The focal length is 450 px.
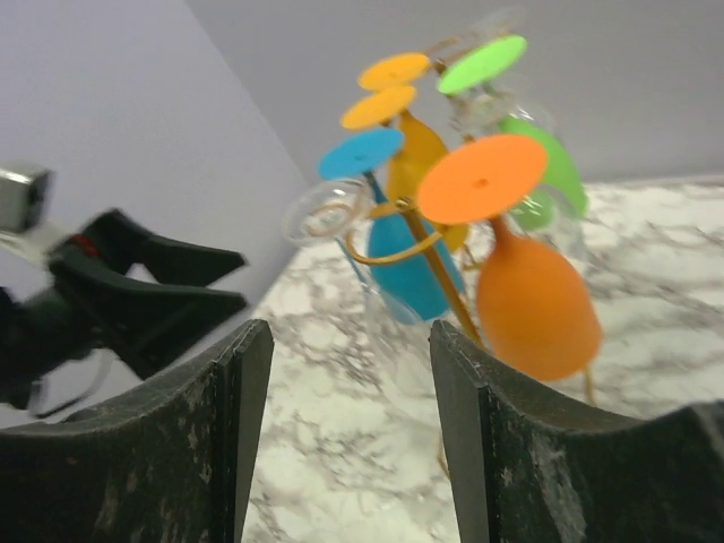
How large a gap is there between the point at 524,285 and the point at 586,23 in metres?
0.460

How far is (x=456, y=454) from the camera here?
4.13 inches

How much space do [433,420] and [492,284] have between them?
0.998 feet

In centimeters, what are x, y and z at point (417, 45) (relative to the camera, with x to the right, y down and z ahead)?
(8.1, -35.2, 67.8)

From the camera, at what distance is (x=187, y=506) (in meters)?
0.081

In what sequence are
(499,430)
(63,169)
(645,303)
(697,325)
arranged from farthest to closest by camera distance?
(63,169)
(645,303)
(697,325)
(499,430)

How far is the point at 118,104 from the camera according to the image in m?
0.717

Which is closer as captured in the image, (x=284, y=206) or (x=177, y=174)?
(x=177, y=174)

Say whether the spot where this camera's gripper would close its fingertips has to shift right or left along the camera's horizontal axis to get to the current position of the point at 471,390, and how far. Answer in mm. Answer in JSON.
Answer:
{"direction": "right", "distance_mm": 27}

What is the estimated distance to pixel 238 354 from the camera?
11.2 centimetres

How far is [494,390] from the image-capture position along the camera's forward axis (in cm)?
8.5

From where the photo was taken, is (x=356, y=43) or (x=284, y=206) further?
(x=284, y=206)

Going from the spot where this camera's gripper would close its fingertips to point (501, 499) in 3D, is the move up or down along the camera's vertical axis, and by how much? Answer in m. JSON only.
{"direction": "down", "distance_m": 0.017}

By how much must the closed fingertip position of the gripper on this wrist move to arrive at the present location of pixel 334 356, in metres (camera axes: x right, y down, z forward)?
(-0.043, 0.109, 0.548)

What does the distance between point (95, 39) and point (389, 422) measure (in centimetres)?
73.3

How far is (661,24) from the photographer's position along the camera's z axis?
1.707ft

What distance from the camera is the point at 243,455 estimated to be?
116mm

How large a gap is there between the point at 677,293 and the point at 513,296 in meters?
0.357

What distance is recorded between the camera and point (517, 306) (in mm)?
287

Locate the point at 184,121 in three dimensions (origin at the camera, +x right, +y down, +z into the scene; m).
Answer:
(-0.332, -0.282, 0.810)

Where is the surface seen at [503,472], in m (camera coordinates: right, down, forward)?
(0.022, 0.031, 0.069)

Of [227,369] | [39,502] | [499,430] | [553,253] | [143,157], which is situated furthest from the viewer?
[143,157]

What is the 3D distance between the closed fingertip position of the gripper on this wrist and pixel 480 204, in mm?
125

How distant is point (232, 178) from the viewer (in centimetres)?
89.5

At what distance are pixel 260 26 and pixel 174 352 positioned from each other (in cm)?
68.8

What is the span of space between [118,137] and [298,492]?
61.7 cm

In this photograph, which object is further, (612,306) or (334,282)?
(334,282)
